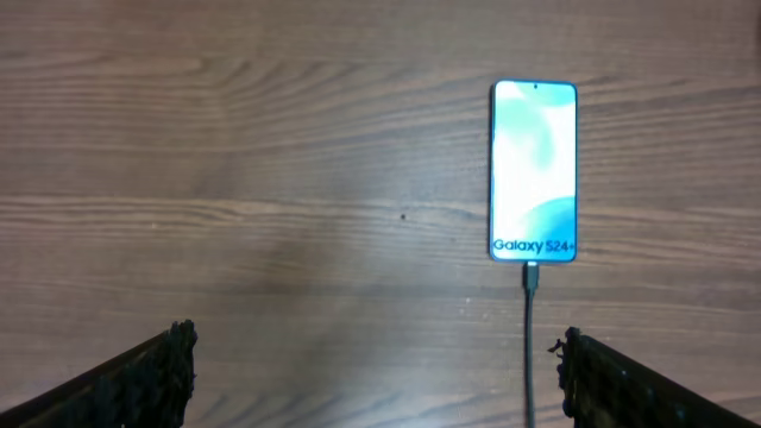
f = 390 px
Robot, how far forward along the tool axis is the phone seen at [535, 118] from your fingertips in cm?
Around 26.4 centimetres forward.
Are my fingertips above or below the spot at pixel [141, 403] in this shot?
The fingertips appear above the spot at pixel [141, 403] in the shot.
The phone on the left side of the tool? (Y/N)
N
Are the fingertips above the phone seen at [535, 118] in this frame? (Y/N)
N.
